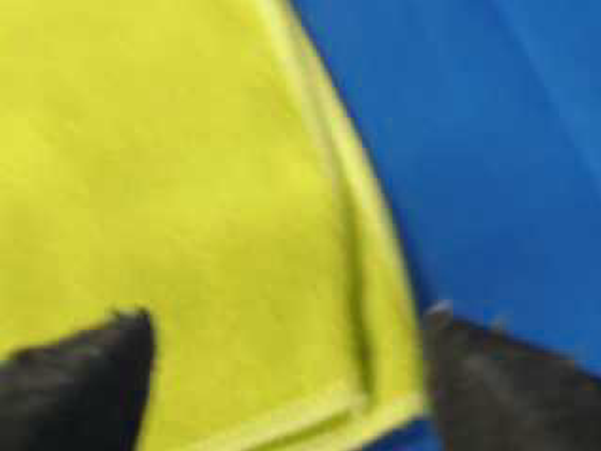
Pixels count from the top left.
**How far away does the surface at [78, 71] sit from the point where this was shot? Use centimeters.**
33 centimeters

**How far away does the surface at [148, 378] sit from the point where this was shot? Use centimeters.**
15 centimeters

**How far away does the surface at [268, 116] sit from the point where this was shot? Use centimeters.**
32 centimeters

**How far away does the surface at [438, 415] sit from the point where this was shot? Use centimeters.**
14 centimeters

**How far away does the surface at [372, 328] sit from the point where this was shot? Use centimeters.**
29 centimeters

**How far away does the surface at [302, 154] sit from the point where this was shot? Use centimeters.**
32 centimeters

